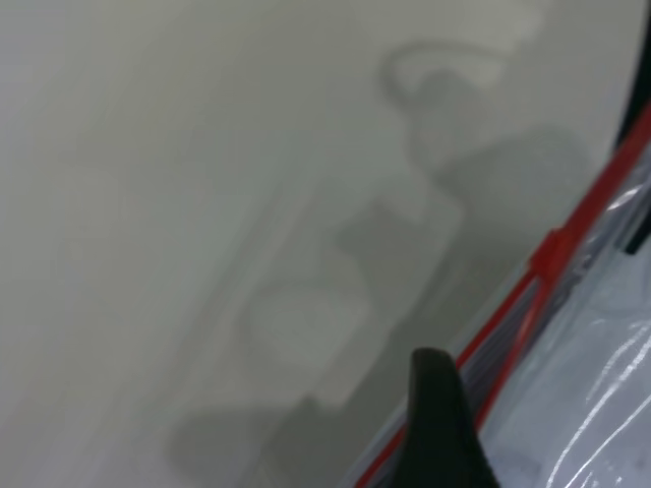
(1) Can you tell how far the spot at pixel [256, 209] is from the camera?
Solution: The spot at pixel [256, 209] sits about 302mm away.
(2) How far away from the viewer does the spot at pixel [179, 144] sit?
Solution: About 310mm from the camera.
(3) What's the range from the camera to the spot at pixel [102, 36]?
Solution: 327mm from the camera.
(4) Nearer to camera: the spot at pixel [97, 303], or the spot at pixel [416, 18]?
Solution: The spot at pixel [97, 303] is closest.
